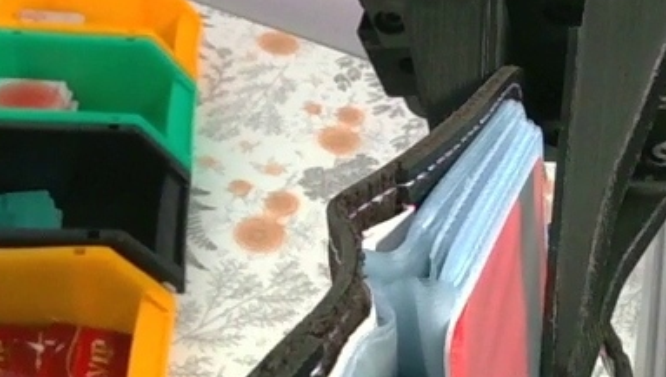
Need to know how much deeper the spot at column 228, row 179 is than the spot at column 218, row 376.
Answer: 14.5 centimetres
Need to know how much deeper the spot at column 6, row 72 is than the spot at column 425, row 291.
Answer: 59.2 centimetres
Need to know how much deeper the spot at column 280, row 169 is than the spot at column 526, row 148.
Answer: 57.1 centimetres
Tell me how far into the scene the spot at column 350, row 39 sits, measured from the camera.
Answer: 91.8 centimetres
